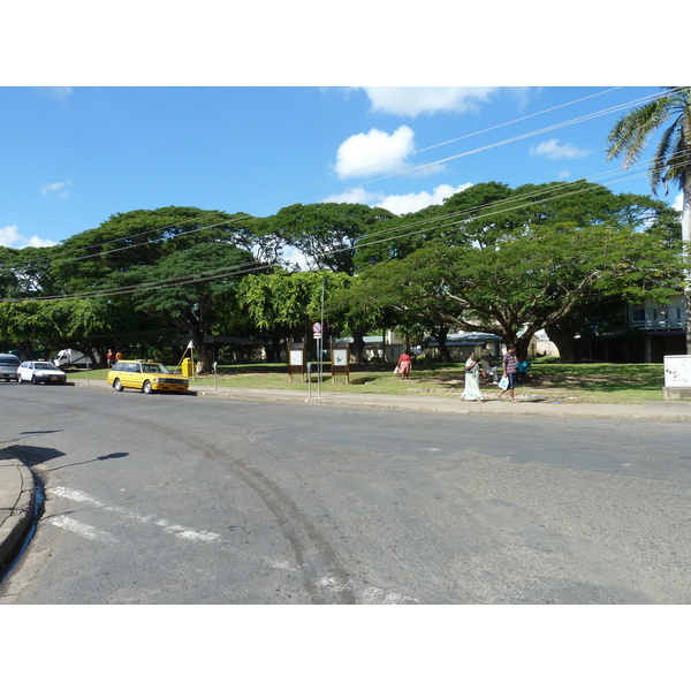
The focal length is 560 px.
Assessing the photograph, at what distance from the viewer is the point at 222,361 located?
6606 centimetres

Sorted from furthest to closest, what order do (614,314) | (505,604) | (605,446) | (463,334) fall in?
(463,334), (614,314), (605,446), (505,604)

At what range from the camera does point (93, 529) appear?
583 cm

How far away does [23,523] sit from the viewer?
5.83m

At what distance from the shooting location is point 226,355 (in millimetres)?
68938

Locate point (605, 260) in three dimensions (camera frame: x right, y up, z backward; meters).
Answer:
(9.01, 2.94, -19.28)

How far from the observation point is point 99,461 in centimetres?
944

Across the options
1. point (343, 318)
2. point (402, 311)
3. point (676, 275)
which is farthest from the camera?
point (343, 318)

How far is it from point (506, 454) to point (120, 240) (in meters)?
40.3

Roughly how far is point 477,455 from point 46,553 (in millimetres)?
6200

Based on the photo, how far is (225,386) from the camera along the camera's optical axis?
95.0ft

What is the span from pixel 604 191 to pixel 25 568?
4084 cm

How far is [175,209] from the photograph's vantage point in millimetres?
46312

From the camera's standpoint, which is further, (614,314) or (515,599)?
(614,314)

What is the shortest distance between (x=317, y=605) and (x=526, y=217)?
37358 mm

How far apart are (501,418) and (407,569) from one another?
10931mm

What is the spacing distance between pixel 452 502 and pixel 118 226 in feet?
140

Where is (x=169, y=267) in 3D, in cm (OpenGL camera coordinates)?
(-1091, 483, -3453)

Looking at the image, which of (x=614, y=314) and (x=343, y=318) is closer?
(x=343, y=318)

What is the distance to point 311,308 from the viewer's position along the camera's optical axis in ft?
107

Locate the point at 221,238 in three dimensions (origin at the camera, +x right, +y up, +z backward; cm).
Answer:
(-1033, 889, -4638)

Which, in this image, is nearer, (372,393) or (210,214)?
(372,393)

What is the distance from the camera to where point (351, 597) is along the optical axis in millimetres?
3920
